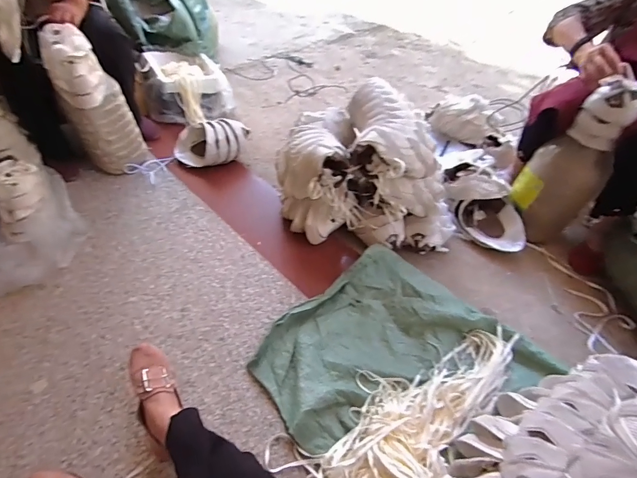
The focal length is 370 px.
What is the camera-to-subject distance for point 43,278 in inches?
39.44

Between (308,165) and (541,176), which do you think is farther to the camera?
(541,176)

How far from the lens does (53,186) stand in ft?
3.846

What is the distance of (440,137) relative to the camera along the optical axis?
5.907 ft

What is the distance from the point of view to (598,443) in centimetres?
46.7

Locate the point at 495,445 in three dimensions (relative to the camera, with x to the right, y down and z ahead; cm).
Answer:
(34.5, 40.7, 73.4)

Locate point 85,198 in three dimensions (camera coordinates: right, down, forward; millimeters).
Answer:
(-773, -132, 1192)

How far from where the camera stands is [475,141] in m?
1.677

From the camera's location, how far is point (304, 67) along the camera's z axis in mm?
2201

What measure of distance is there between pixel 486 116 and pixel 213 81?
3.765 ft

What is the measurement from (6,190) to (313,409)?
1120 mm

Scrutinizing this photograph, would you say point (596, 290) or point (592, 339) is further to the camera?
point (596, 290)

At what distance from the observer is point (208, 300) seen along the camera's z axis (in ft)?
3.265

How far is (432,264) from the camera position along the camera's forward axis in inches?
47.34

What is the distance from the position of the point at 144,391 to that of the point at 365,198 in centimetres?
75.4

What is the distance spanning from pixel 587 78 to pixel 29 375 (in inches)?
65.61

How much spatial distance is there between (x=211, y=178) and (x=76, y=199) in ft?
1.478

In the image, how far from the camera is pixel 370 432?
0.748 meters

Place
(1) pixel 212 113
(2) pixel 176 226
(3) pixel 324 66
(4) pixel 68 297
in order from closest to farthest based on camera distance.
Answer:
(4) pixel 68 297 < (2) pixel 176 226 < (1) pixel 212 113 < (3) pixel 324 66

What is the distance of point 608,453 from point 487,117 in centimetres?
143.8

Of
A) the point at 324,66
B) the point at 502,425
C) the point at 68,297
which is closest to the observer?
the point at 502,425

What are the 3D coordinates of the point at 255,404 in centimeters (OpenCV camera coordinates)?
(-14.5, 37.6, 81.8)

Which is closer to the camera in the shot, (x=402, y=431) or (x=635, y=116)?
(x=402, y=431)
